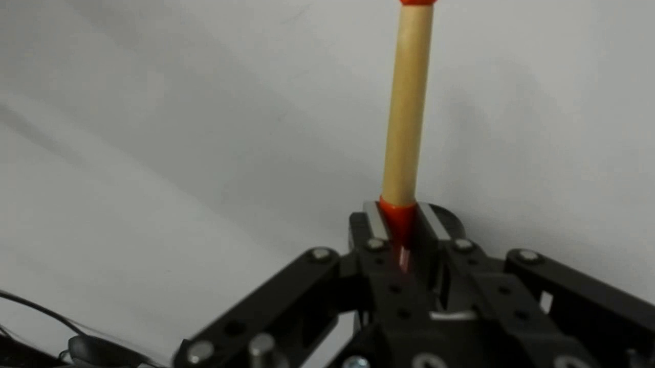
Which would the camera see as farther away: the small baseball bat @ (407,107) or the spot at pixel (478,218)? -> spot at pixel (478,218)
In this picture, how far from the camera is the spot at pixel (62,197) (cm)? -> 33.5
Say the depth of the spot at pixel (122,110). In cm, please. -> 25.5
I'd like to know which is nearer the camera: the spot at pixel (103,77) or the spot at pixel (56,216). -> spot at pixel (103,77)
